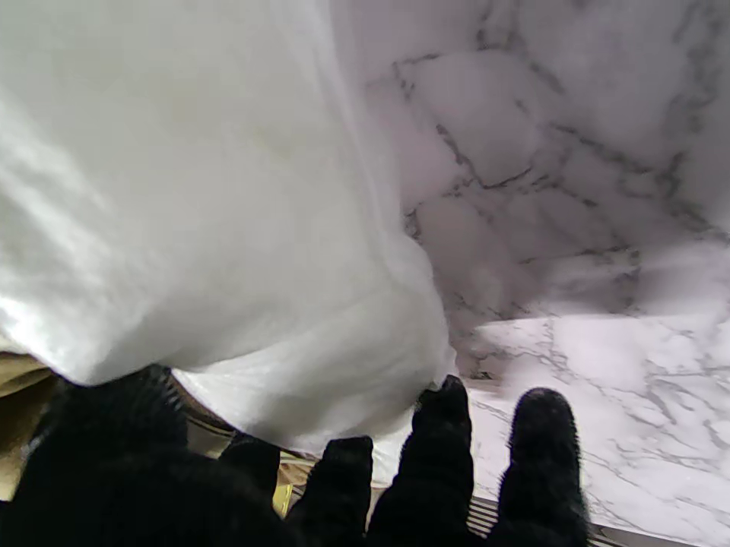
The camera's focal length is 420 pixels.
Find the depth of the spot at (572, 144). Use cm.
11.2 cm
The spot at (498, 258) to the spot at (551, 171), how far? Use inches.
1.6 in
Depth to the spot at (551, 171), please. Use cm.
11.9 cm
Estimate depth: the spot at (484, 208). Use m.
0.136 m
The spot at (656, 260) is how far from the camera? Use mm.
134 mm
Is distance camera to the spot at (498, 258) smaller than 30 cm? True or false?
true
